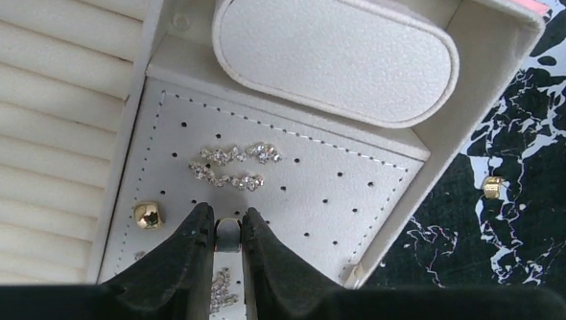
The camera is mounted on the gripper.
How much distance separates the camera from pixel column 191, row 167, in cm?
approximately 14.1 cm
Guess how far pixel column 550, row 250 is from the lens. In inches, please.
approximately 11.7 in
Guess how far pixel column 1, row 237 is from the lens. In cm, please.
approximately 15.6 cm
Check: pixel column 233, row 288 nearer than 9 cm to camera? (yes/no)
no
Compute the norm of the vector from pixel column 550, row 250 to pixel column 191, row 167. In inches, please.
approximately 10.5 in
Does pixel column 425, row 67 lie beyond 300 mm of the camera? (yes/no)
no
